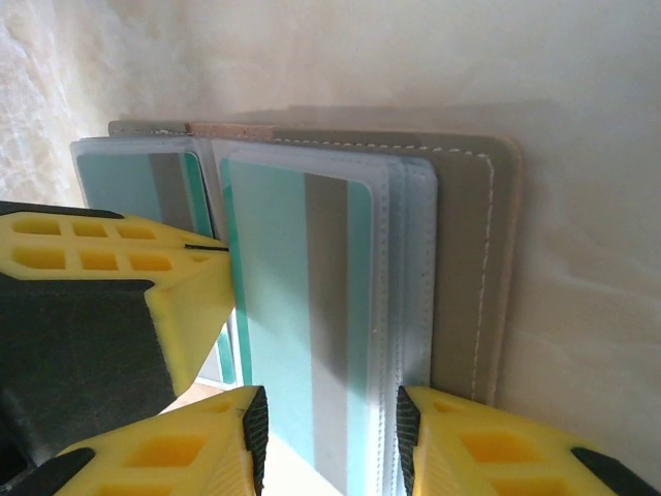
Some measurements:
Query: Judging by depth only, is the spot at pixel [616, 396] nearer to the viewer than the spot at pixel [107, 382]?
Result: yep
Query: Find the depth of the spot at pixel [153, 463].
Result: Along the camera's viewing axis, the spot at pixel [153, 463] is 3 in out.
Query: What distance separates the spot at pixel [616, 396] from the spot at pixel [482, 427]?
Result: The estimated distance from the spot at pixel [482, 427] to the spot at pixel [616, 396] is 1 in.
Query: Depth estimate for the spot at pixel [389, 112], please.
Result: Along the camera's viewing axis, the spot at pixel [389, 112] is 3 in out.
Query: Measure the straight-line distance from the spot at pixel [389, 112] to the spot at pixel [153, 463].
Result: distance from the spot at pixel [389, 112] to the spot at pixel [153, 463] is roughly 3 in
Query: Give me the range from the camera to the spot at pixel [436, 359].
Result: The spot at pixel [436, 359] is at a depth of 3 in.
